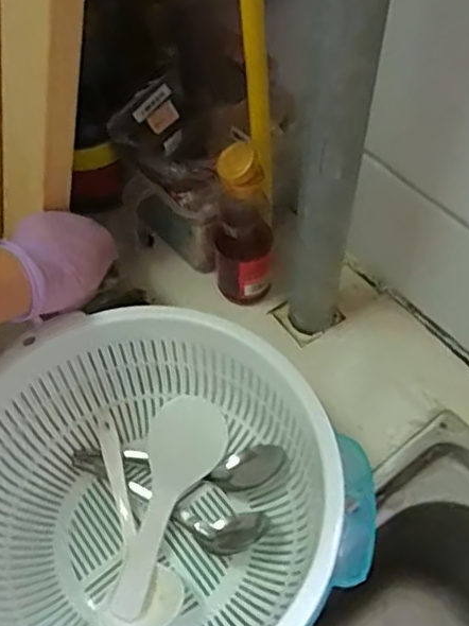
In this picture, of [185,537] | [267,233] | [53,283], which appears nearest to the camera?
[53,283]

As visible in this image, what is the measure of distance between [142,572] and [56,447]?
12.8cm

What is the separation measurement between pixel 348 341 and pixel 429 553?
0.206m

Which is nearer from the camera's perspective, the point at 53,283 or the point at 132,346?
the point at 53,283

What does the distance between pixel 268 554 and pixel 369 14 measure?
0.375 meters

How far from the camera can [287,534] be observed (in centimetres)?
50.6

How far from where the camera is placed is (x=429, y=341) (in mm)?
630

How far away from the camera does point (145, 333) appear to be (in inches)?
20.86

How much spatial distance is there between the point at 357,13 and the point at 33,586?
45.1cm

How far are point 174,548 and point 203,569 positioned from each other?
26 millimetres

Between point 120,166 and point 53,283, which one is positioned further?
point 120,166

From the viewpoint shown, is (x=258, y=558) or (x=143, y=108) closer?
(x=258, y=558)

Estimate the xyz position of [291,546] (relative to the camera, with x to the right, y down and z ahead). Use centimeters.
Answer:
(4.1, 17.1, 50.1)

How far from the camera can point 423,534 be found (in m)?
0.631

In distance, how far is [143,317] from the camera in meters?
0.515

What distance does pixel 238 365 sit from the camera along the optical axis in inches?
20.46

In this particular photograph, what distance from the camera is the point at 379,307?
65.1cm

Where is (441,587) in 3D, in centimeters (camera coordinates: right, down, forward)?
(18.9, 25.1, 63.6)

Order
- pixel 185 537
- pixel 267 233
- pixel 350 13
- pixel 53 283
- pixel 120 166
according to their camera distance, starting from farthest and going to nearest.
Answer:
pixel 120 166
pixel 267 233
pixel 185 537
pixel 53 283
pixel 350 13

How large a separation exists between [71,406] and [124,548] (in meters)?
0.123

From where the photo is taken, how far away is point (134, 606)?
1.584 ft

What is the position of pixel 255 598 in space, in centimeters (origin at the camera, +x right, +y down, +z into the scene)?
(1.4, 20.6, 49.4)

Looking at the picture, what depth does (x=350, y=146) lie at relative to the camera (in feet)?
1.494
